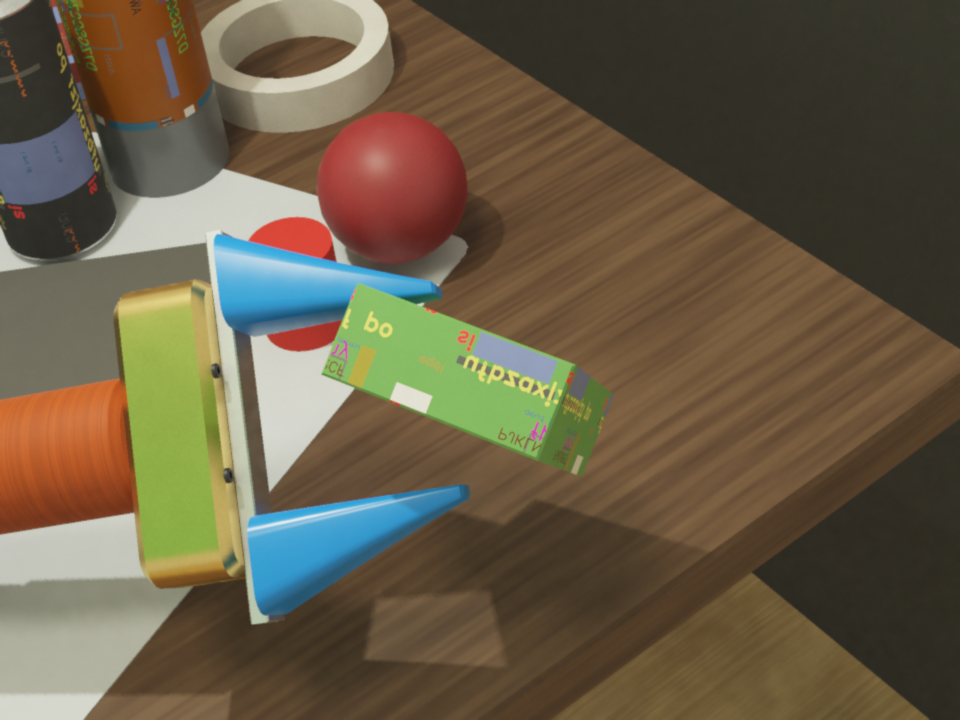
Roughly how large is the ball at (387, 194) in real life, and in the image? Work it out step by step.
True size ≈ 6.5 cm
Edges: (358, 254), (425, 120)
Size in the image = √((425 - 358)² + (254 - 120)²) = 150 px
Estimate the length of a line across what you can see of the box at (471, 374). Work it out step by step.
True size ≈ 2.9 cm
Edges: (451, 426), (488, 332)
Size in the image = √((488 - 451)² + (426 - 332)²) = 101 px
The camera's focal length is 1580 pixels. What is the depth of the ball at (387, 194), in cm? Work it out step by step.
Depth = focal length × true size / size in the image = 1580 × 6.5 / 150 = 68.5 cm
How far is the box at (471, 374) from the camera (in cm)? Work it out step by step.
Depth = focal length × true size / size in the image = 1580 × 2.9 / 101 = 45.4 cm
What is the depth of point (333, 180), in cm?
67.8
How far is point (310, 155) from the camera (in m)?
0.782
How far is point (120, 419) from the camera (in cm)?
50.9
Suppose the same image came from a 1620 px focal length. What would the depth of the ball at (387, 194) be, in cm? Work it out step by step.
Depth = focal length × true size / size in the image = 1620 × 6.5 / 150 = 70.2 cm
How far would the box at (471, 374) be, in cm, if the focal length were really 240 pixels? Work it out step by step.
Depth = focal length × true size / size in the image = 240 × 2.9 / 101 = 6.9 cm
